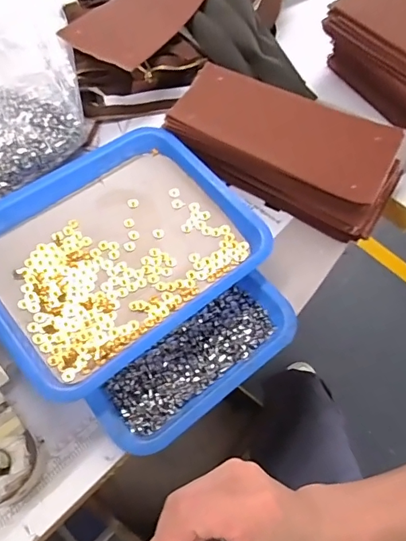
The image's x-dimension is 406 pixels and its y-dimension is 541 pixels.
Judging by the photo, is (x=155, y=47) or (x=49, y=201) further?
(x=155, y=47)

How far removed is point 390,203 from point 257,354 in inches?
10.46

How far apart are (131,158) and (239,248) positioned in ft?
0.55

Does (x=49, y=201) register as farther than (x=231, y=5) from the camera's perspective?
No

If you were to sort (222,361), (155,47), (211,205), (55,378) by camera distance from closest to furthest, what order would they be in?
1. (55,378)
2. (222,361)
3. (211,205)
4. (155,47)

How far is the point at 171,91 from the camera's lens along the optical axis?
0.60 meters

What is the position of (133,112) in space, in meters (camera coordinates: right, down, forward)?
(-0.095, -0.213, 0.611)

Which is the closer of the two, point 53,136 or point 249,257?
point 249,257

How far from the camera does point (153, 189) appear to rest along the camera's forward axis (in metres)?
0.52

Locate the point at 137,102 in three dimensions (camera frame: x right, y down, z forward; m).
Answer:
(-0.088, -0.223, 0.604)

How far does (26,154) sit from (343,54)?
428 mm

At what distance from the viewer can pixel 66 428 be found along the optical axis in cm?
41.7

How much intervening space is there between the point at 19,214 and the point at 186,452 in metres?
0.62

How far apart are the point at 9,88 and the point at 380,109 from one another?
47.9cm

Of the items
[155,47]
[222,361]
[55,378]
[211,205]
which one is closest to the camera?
[55,378]

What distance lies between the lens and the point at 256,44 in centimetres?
61.9

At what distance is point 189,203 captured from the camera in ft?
1.68

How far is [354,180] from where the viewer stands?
54.8cm

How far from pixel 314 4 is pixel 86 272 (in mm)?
582

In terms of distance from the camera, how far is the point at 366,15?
59.1 centimetres

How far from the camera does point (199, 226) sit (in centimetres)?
50.2

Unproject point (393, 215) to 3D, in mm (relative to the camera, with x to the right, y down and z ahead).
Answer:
(234, -67, 571)

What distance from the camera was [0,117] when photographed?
0.52 meters
